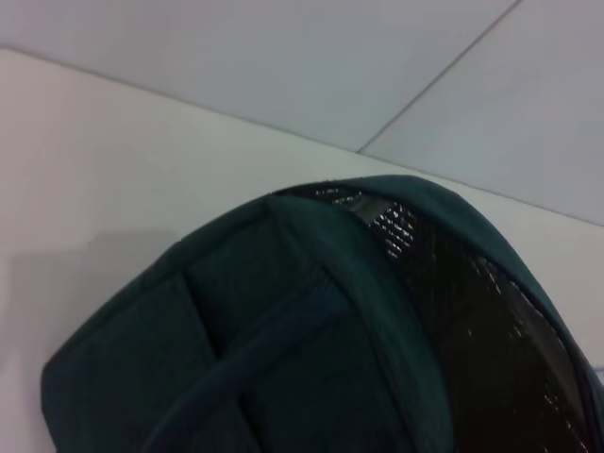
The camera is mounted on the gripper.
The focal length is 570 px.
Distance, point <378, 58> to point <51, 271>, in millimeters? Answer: 285 mm
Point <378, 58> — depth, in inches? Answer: 17.7 in
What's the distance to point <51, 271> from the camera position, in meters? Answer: 0.316 m
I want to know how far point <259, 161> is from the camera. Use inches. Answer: 18.4 in
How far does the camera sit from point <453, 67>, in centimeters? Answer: 47.5 cm
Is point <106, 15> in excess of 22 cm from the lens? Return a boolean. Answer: true
